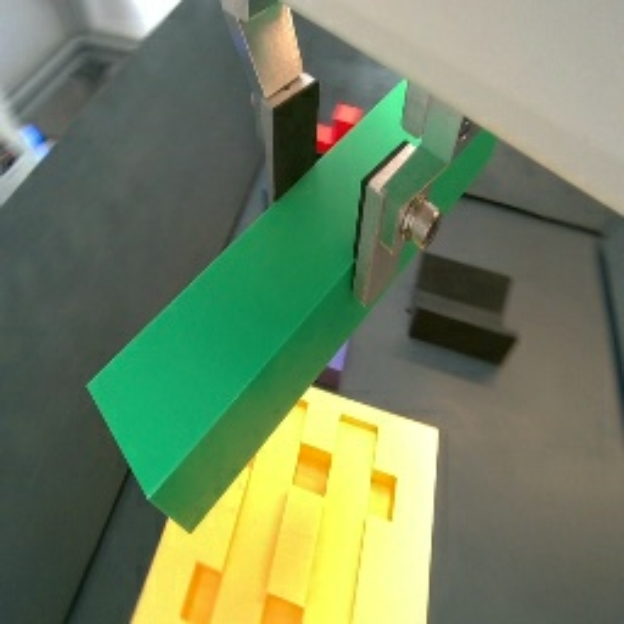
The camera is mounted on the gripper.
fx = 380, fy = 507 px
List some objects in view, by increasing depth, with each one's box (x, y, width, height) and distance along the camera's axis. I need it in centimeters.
1. yellow slotted board: [134, 390, 305, 234]; 34.9 cm
2. purple block: [317, 344, 32, 46]; 44.4 cm
3. black plastic block: [410, 254, 107, 109]; 50.9 cm
4. red block: [332, 105, 31, 36]; 54.0 cm
5. red block: [317, 124, 19, 30]; 57.4 cm

